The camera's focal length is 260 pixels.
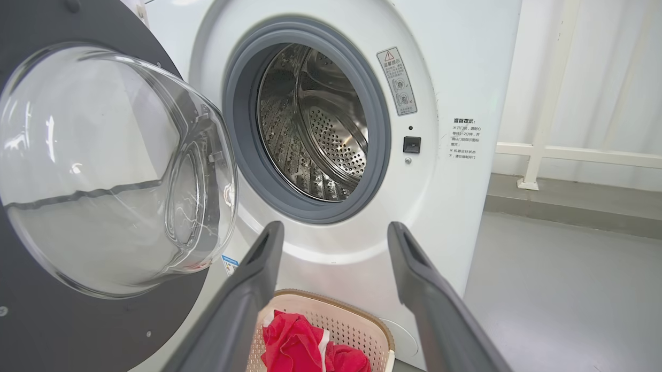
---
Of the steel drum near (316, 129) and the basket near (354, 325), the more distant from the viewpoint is the steel drum.
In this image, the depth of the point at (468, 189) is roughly 304mm.
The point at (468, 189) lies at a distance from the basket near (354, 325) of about 324mm.
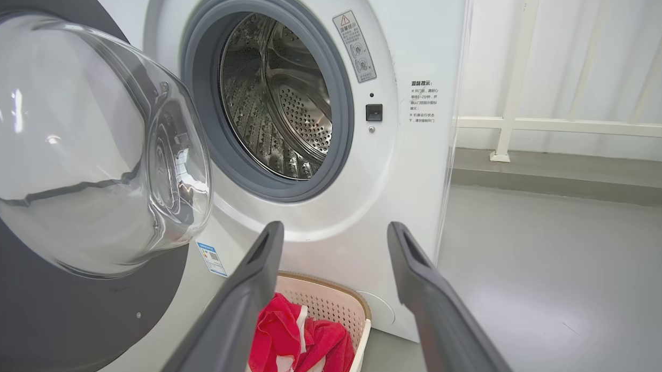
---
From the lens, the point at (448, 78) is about 265mm away.
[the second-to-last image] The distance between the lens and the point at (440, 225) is 337mm.
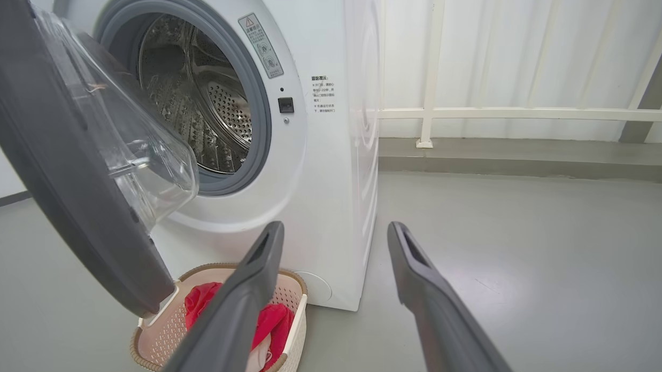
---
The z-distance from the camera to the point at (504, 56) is 966mm.
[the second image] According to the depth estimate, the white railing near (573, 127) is 871mm from the camera.
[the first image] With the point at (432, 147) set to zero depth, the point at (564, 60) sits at 450mm.
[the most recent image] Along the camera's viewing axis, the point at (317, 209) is 418mm out.
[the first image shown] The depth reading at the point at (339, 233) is 456mm.
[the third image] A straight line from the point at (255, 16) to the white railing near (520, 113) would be 1060mm long.
